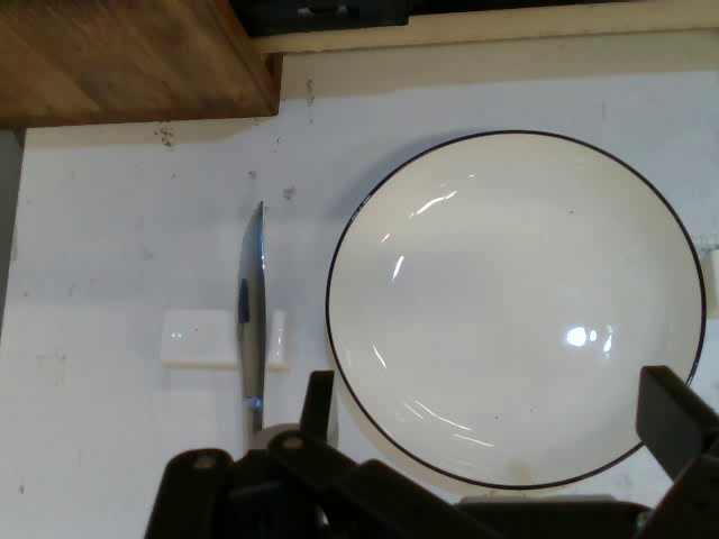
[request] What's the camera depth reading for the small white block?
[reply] 0.378 m
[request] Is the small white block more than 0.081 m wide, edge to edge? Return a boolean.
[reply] False
